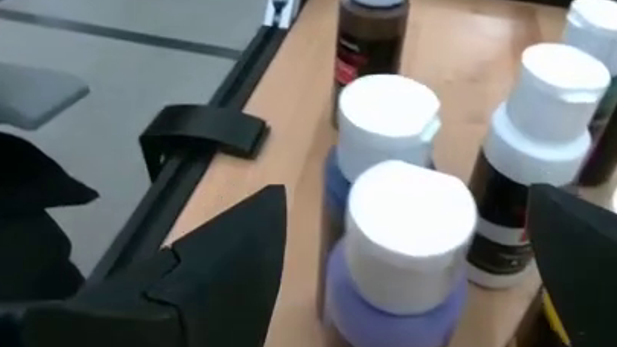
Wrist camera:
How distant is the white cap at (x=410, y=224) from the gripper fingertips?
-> 0.5 inches.
